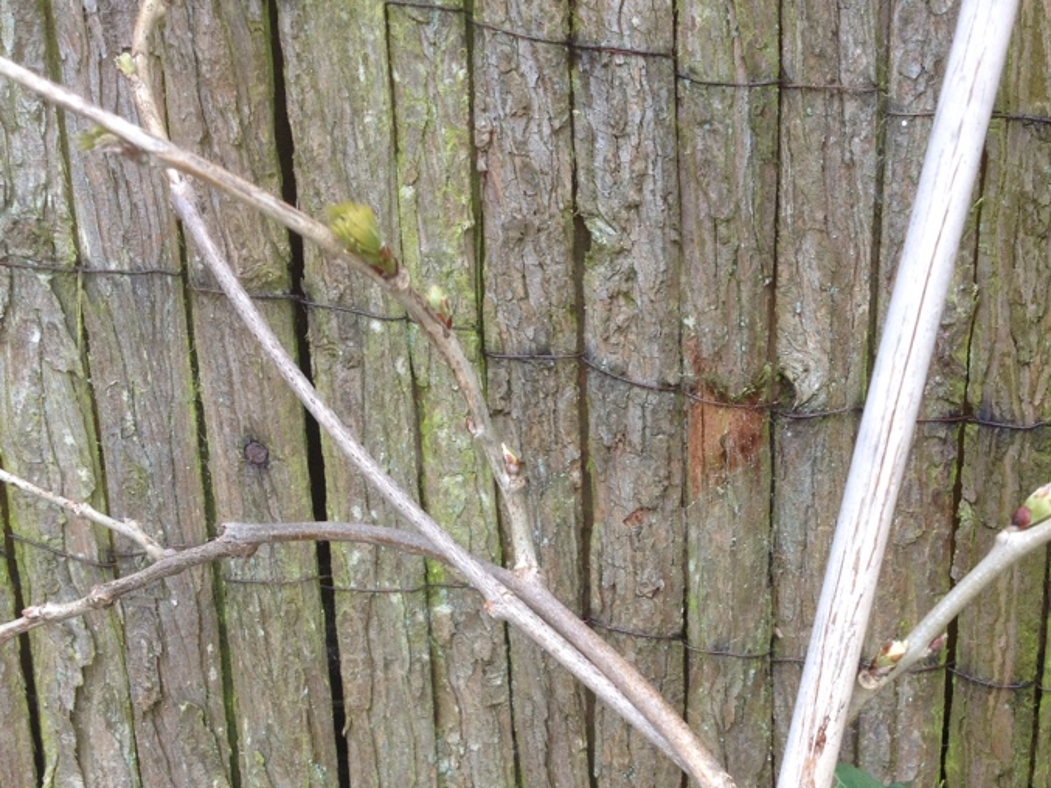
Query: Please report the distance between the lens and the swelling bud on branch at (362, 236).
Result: About 55.3 centimeters
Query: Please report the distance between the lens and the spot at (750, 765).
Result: About 88.5 centimeters
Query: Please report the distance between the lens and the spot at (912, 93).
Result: About 78.7 centimeters
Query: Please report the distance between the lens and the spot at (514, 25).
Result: About 79.9 centimeters
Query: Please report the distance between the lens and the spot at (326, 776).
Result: About 91.9 centimeters
